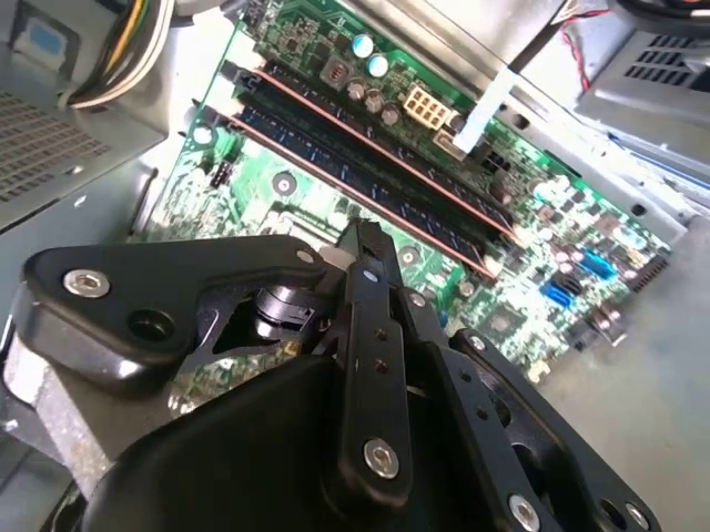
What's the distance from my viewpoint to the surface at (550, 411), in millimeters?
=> Estimated at 102 mm.
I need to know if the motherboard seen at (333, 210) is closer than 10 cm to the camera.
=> no
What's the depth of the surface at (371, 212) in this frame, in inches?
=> 8.6 in, roughly.
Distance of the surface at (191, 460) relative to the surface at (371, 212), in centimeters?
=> Close to 17.3 cm.
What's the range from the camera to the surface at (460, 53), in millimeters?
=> Its depth is about 201 mm.
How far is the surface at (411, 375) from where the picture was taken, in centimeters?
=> I'd estimate 10.2 cm.
